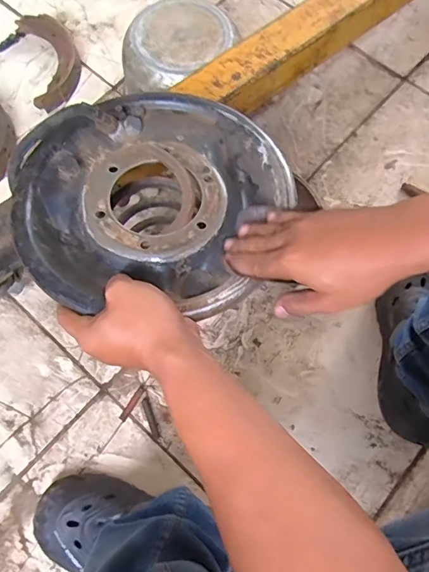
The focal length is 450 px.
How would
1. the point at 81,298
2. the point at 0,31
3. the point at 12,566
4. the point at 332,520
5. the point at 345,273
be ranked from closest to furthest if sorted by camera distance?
the point at 332,520, the point at 345,273, the point at 81,298, the point at 12,566, the point at 0,31

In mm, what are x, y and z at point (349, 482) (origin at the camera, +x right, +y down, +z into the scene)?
(189, 275, 625)

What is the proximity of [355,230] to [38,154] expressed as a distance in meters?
0.321

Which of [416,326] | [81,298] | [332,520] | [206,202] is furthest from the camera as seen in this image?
[416,326]

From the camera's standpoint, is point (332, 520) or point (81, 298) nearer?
point (332, 520)

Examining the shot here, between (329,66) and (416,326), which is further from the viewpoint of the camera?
(329,66)

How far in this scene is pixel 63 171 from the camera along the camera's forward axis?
44.2 cm

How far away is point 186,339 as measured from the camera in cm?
33.1

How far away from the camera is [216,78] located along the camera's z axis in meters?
0.654

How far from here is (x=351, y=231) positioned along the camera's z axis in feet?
1.029

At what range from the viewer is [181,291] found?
416 millimetres

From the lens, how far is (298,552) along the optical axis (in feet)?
0.756

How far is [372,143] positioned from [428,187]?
0.129 m

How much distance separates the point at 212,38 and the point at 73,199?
1.484 feet

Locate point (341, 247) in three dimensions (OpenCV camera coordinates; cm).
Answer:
(9.0, -2.7, 31.5)

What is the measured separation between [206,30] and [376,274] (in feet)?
1.991

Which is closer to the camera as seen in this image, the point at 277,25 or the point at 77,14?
the point at 277,25

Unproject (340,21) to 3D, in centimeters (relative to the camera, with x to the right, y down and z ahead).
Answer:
(19.6, -41.2, 69.7)

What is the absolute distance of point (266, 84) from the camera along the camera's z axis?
682 mm

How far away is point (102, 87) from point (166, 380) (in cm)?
72.4

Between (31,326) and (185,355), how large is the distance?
0.465 m

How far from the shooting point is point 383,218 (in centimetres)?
30.4

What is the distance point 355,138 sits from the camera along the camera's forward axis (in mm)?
832
